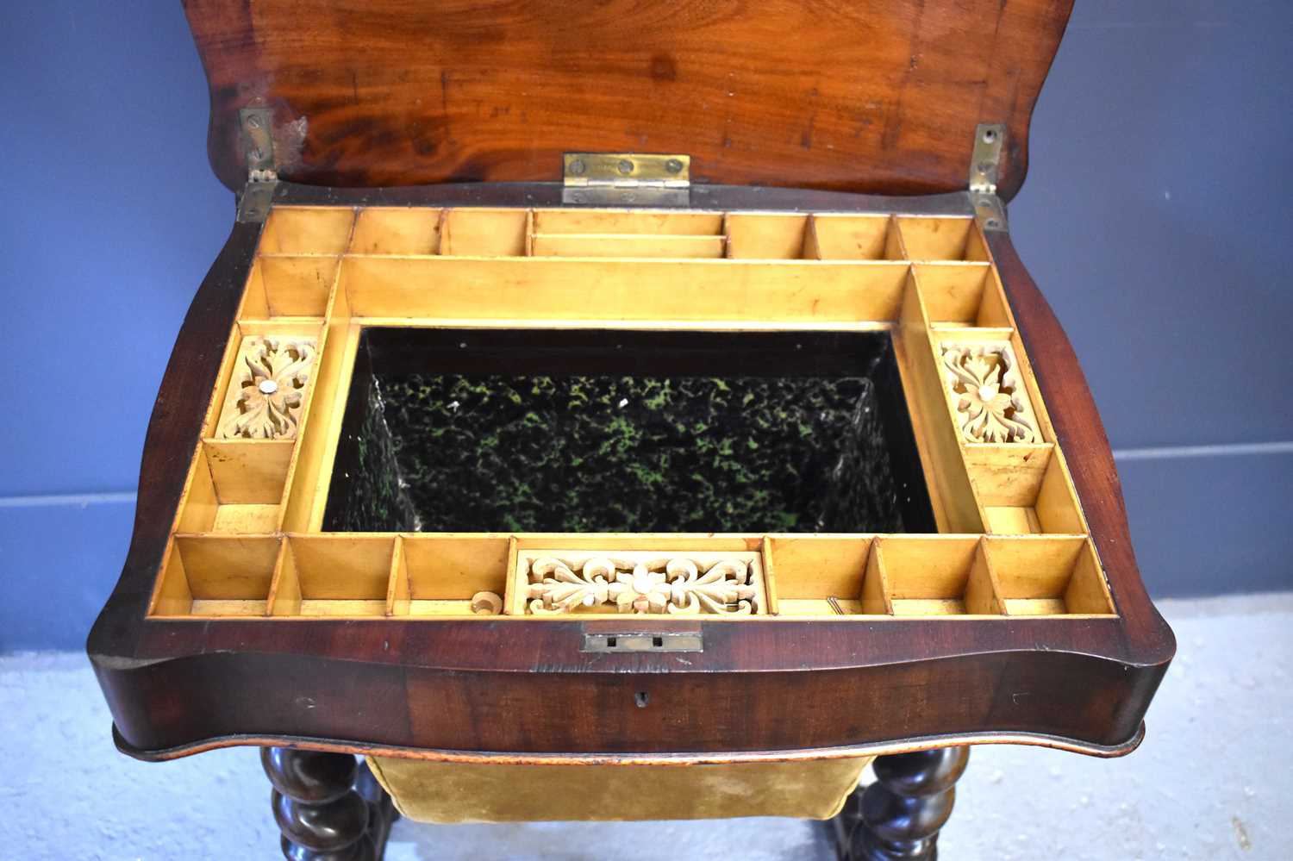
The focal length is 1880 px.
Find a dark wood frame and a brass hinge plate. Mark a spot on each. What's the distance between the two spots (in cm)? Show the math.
Dark wood frame: pixel (600, 688), depth ≈ 85.1 cm
Brass hinge plate: pixel (627, 178), depth ≈ 106.4 cm
Offset across the image ≈ 26.0 cm
Depth offset = 106.4 - 85.1 = 21.3 cm
Total distance = sqrt(offset across the image^2 + depth offset^2) = sqrt(26.0^2 + 21.3^2) = 33.6 cm
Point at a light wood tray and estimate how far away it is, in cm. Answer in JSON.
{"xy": [635, 284], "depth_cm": 103.5}
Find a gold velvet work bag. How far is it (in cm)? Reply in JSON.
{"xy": [617, 791], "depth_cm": 99.8}
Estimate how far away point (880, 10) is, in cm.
99.7
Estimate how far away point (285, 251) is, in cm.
105.4
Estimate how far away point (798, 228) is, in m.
1.062
